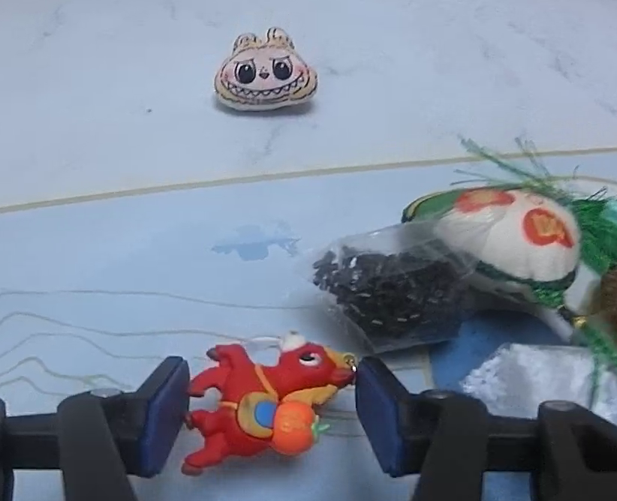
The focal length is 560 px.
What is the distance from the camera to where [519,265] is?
0.629 ft

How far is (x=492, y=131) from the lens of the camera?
31.3 centimetres

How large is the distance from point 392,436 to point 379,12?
1.216 ft

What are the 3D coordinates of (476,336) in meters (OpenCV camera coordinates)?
(0.067, 0.034, 0.214)

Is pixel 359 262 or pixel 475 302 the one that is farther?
pixel 475 302

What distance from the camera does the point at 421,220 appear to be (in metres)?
0.218

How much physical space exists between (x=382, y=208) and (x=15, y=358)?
0.556 ft

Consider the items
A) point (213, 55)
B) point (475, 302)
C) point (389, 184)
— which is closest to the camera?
point (475, 302)

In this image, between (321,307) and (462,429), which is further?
(321,307)

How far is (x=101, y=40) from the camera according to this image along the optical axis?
338mm

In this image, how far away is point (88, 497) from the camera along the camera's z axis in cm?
6.5

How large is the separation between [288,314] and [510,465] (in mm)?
125

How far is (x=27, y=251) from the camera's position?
0.712 feet

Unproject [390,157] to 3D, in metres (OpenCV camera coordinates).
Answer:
(0.042, -0.047, 0.283)

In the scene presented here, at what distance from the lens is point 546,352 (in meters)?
0.175

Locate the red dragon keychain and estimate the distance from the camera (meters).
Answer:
(266,402), 0.148 meters

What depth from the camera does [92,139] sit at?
10.62 inches

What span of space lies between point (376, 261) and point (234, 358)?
0.192 ft
